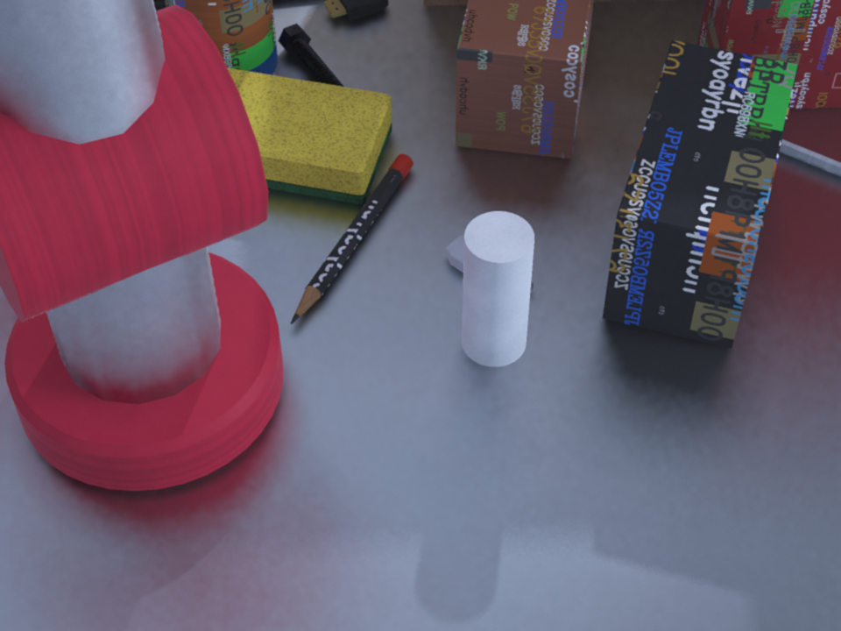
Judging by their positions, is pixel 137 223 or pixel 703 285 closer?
pixel 137 223

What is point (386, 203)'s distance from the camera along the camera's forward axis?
80.7 cm

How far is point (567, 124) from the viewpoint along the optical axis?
0.81 metres

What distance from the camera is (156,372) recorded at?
66.5cm

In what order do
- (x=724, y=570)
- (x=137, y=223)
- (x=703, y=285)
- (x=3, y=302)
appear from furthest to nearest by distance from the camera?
(x=3, y=302) → (x=703, y=285) → (x=724, y=570) → (x=137, y=223)

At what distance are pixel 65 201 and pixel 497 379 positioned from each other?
0.832 feet

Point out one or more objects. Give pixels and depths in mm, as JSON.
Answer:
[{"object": "cylinder", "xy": [497, 287], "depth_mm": 688}, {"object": "sponge", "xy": [316, 134], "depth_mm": 803}]

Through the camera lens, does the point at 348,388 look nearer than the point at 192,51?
No

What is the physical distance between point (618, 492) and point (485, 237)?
0.13 m

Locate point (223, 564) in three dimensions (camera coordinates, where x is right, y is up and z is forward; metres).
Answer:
(-0.089, -0.112, 0.664)

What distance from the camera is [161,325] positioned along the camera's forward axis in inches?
25.32

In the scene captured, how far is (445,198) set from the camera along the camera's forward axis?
2.657ft

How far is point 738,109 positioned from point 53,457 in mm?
375

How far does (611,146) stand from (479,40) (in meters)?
0.10

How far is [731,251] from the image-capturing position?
68.9 cm

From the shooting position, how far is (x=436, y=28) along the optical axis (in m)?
0.90

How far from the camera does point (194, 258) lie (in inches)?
25.18

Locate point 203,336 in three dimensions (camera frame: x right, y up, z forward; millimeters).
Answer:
(-99, -9, 674)
